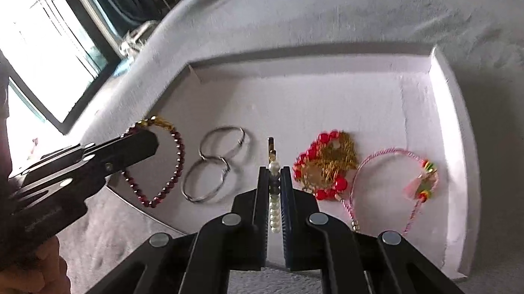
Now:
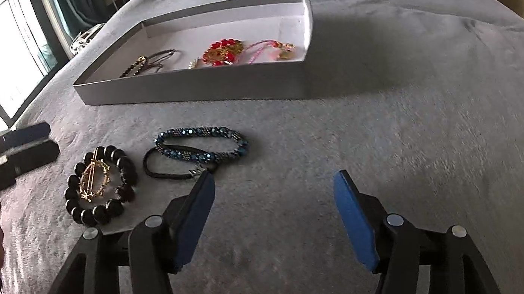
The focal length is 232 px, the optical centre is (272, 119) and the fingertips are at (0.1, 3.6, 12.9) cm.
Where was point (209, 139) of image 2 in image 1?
out of view
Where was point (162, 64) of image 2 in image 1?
[230, 164]
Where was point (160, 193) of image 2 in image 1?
out of view
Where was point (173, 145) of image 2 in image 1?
out of view
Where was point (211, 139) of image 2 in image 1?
out of view
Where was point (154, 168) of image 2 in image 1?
out of view
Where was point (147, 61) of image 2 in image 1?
[205, 149]
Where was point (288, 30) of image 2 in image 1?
[416, 112]
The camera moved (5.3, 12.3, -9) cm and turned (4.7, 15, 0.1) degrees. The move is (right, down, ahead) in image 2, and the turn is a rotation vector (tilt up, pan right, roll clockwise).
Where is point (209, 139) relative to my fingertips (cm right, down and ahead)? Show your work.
Match in image 1: out of view, so can't triangulate
Depth ≈ 17.3 cm
Right of the camera = (x − centre x) × depth ÷ focal length = (209 − 272) × 17.3 ÷ 232 = -4.7 cm
Down from the camera = (y − centre y) × depth ÷ focal length = (139 − 119) × 17.3 ÷ 232 = 1.5 cm
From the fingertips = (right, down, depth) − fingertips = (-4.7, 1.5, 17.3) − (0.1, 3.6, 12.9) = (-4.8, -2.1, 4.4) cm
Between the fingers? no
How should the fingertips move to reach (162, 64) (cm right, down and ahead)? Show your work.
Match in image 1: (230, 164)
Lens distortion: significant, but it mostly cancels in the depth
Without the rotation = (230, 164) rotated by (-4.7, -15, -0.1) degrees = (161, 189)
Shift in y = 189 − 64 = 125 px
Pixels from centre = 189 − 119 = 70 px
Depth = (focal length × move down − pixels from centre × move ahead) ÷ shift = (232 × 12.3 − 70 × (-9)) ÷ 125 = (2853.6 − (-630)) ÷ 125 = 3483.6 ÷ 125 = 27.9 cm
Right of the camera ≈ -14.7 cm
Down from the camera ≈ -7.2 cm
From the fingertips = (right, down, depth) − fingertips = (-14.7, -7.2, 27.9) − (0.1, 3.6, 12.9) = (-14.8, -10.8, 15.0) cm
Between the fingers? no
